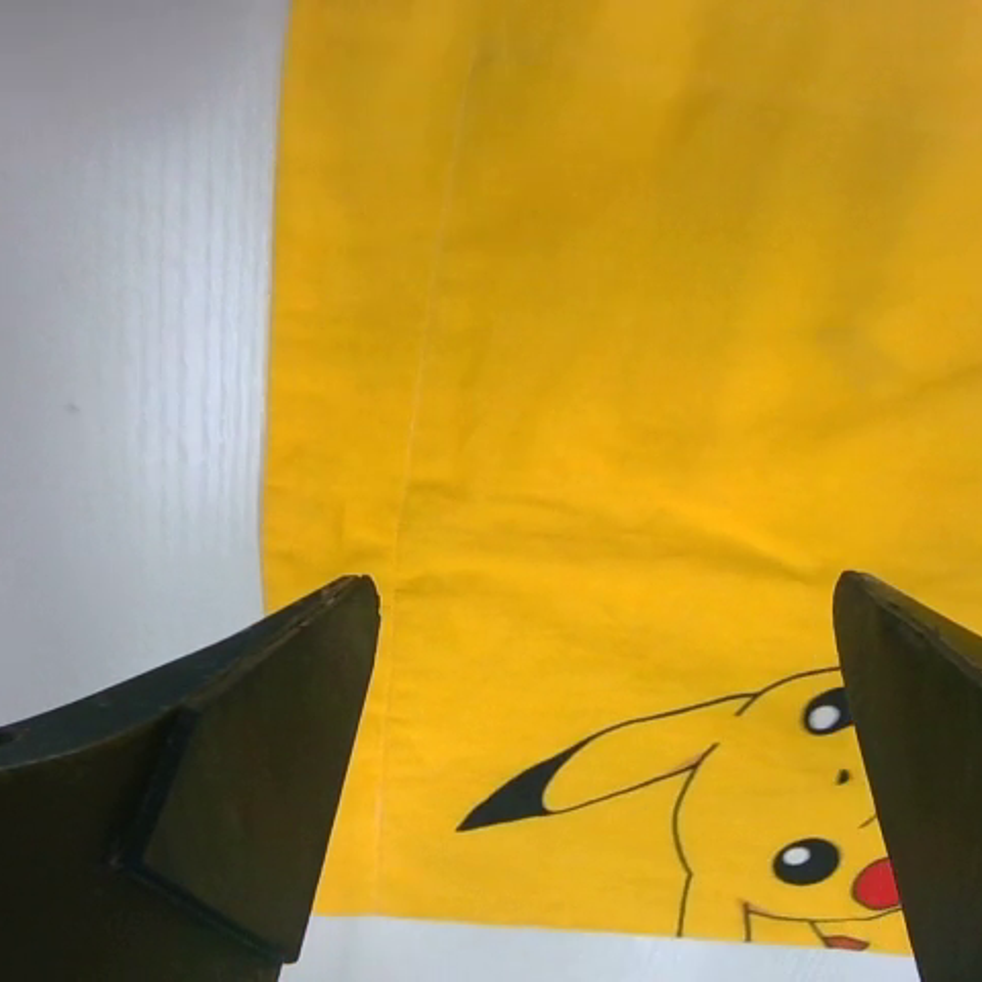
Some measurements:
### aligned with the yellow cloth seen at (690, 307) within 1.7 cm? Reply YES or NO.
NO

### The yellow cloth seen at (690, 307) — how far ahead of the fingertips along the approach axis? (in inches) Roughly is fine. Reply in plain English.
In the gripper's forward direction, the gap from the tips to the yellow cloth seen at (690, 307) measures 4 in.

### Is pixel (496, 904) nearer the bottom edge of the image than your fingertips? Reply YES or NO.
YES.

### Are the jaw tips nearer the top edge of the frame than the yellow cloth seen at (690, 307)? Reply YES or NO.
NO.

